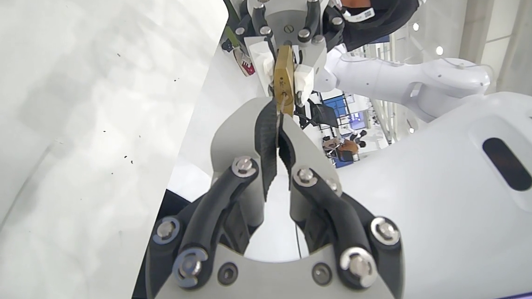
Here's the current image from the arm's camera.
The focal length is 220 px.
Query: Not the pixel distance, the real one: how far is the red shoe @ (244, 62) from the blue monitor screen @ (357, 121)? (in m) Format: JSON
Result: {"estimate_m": 3.833}
